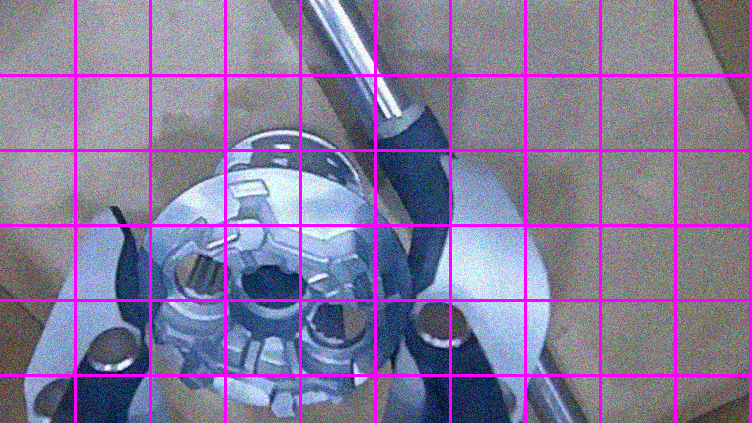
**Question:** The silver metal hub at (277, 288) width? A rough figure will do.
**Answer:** About 54 millimetres.

